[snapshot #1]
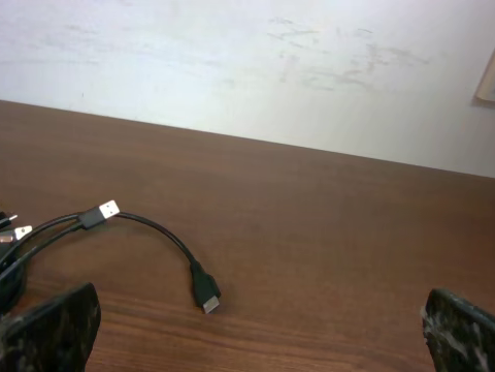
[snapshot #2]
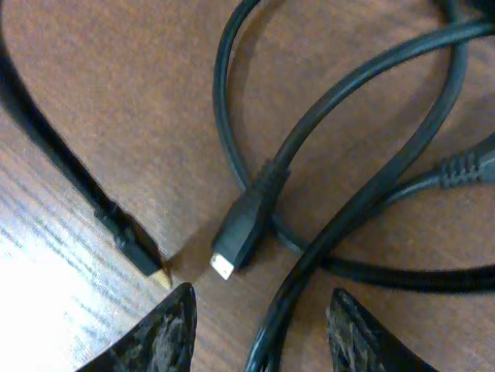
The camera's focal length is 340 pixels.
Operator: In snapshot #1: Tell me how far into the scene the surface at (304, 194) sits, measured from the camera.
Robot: About 479 mm
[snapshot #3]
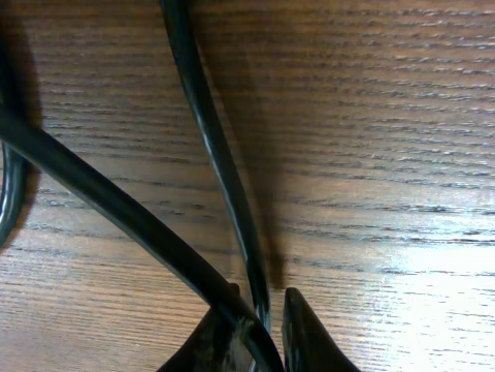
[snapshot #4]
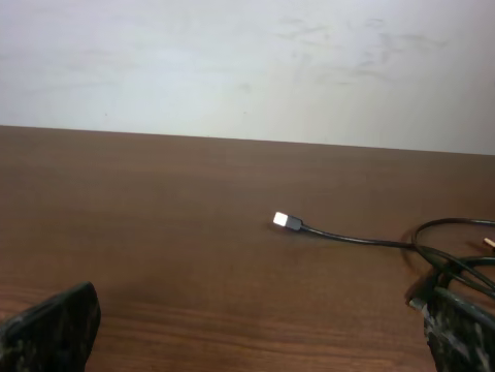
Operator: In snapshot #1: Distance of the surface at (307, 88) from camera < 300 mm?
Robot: Nope
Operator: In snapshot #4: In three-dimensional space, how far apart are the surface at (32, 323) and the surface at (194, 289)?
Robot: About 256 mm
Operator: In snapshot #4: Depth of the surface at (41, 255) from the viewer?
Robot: About 360 mm
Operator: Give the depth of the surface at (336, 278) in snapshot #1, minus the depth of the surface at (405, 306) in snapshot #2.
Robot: 235 mm
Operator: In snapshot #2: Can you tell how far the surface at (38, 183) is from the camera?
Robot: About 164 mm
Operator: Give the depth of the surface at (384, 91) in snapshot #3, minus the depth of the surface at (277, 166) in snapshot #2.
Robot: -38 mm
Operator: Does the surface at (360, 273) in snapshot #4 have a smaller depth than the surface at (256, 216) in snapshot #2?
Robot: Nope
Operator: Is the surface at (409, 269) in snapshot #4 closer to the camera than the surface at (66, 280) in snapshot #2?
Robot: Nope
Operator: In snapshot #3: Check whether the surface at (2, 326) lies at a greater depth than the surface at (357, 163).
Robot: Yep
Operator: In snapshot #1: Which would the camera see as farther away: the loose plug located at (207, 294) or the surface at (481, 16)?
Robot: The surface at (481, 16)
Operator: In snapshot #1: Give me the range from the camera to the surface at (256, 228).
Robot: About 401 mm
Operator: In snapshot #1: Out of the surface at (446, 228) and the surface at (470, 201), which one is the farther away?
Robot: The surface at (470, 201)
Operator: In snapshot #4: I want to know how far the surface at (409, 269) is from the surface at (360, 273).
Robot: About 55 mm
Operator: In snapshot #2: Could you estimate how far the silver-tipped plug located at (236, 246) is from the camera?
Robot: About 118 mm
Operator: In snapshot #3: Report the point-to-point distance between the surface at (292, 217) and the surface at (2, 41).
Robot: About 89 mm
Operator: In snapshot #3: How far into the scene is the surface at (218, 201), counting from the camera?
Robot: About 96 mm
